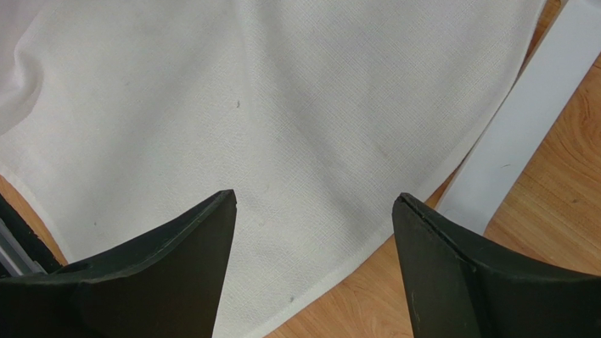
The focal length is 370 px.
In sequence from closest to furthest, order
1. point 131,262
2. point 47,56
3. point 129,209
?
point 131,262 < point 129,209 < point 47,56

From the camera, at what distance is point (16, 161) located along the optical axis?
35.5 centimetres

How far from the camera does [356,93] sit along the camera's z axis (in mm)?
253

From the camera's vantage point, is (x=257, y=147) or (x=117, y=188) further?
(x=117, y=188)

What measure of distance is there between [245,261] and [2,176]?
26.5cm

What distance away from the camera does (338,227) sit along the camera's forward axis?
25.7 centimetres

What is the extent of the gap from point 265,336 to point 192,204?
11.6cm

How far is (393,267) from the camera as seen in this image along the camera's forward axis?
250 millimetres

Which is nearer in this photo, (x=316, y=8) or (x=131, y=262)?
(x=131, y=262)

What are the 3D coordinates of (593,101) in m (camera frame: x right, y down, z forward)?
(0.177, -0.041, 0.211)

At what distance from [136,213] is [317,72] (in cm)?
19.3

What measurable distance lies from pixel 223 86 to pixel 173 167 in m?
0.078

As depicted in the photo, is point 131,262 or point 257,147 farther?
point 257,147

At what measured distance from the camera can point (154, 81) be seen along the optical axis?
0.305 meters

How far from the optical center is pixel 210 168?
0.952 feet

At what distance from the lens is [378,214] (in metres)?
0.251

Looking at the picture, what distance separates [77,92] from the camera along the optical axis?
0.330 metres

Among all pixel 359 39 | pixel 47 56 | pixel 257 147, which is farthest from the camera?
pixel 47 56

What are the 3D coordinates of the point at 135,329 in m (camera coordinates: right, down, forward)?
(-0.031, 0.030, 0.071)

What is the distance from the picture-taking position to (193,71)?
0.293m

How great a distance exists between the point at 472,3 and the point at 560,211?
142mm

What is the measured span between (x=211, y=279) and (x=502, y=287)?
0.291 feet

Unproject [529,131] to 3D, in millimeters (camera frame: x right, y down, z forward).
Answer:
(133, -22, 205)
